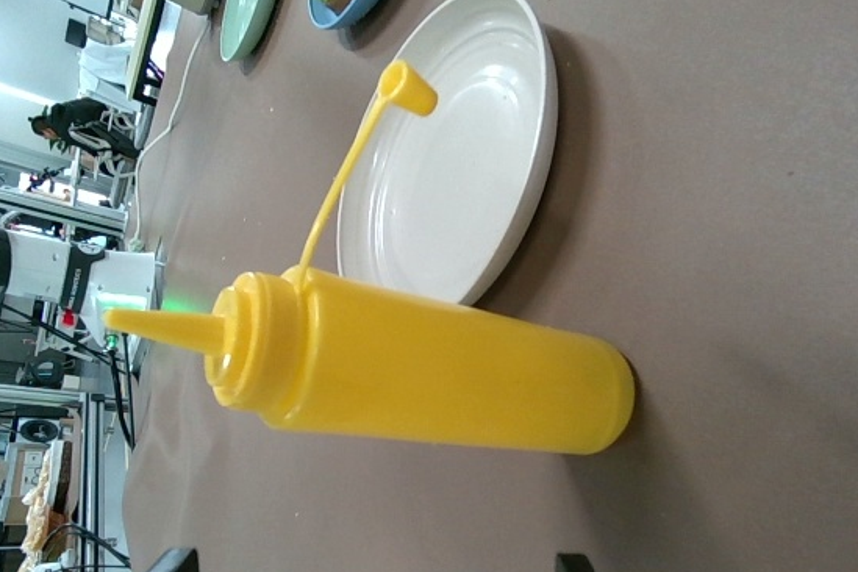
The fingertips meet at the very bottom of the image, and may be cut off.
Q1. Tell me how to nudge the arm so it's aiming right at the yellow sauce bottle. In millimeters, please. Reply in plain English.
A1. It needs 16 millimeters to the left and 59 millimeters up.

